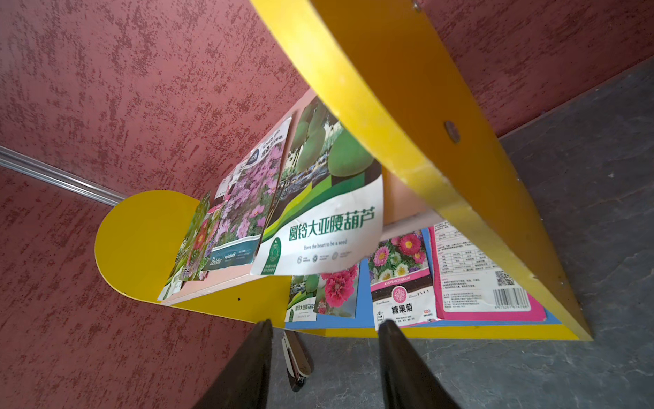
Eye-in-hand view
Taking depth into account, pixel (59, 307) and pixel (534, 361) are 38.9 inches apart.
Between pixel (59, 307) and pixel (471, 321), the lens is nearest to pixel (471, 321).
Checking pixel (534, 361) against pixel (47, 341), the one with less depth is pixel (534, 361).
